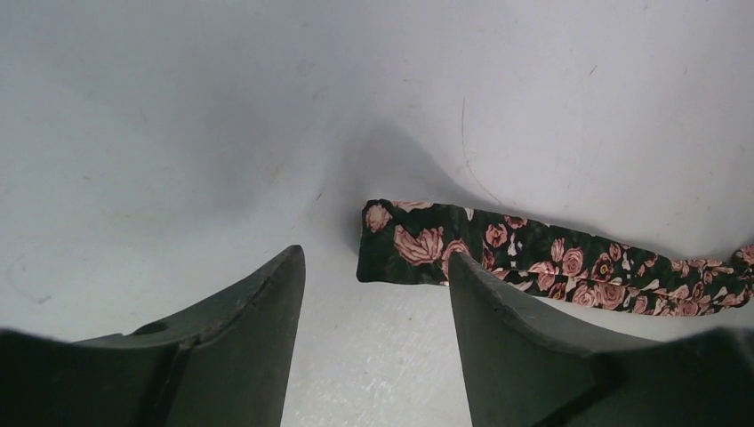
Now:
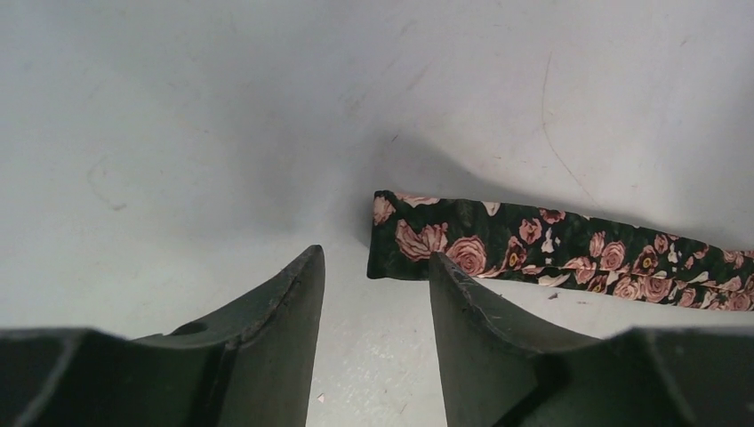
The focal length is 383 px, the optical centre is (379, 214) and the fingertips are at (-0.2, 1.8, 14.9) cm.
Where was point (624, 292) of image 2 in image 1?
[582, 299]
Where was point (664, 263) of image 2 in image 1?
[619, 270]
